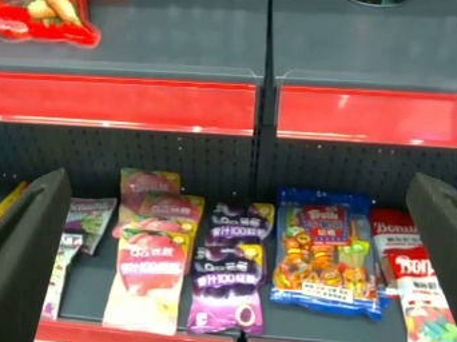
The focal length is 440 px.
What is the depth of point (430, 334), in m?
0.619
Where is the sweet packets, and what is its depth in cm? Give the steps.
Pixel: (230, 273)
Edge pixels: (194, 264), (266, 272)
Apparent size = sqrt((266 - 194)^2 + (272 - 264)^2) = 72 px
Physical size: about 11.3 cm
Depth = focal length * physical size / apparent size = 440 * 11.3 / 72 = 69.1 cm
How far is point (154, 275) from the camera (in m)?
0.670
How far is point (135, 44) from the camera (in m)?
0.390
